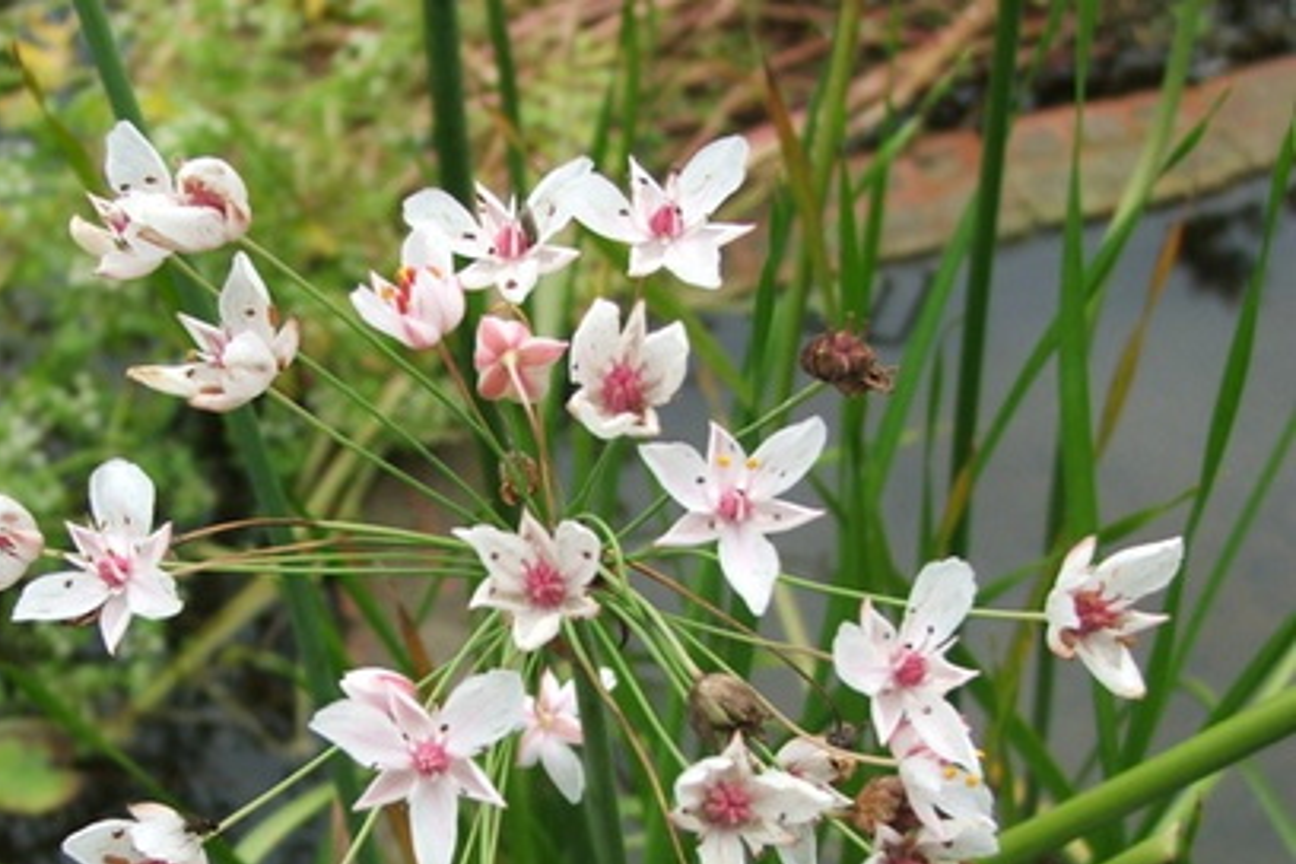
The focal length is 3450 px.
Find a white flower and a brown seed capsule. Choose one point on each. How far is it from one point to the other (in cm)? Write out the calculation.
White flower: at (427, 754), depth ≈ 41.6 cm
Brown seed capsule: at (846, 363), depth ≈ 43.3 cm
Offset across the image ≈ 7.1 cm
Depth offset = 43.3 − 41.6 = 1.7 cm
Total distance = √(offset across the image² + depth offset²) = √(7.1² + 1.7²) = 7.3 cm
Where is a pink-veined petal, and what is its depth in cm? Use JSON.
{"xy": [433, 830], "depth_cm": 41.9}
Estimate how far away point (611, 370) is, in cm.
43.2
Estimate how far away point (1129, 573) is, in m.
0.443
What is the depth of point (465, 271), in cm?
44.4
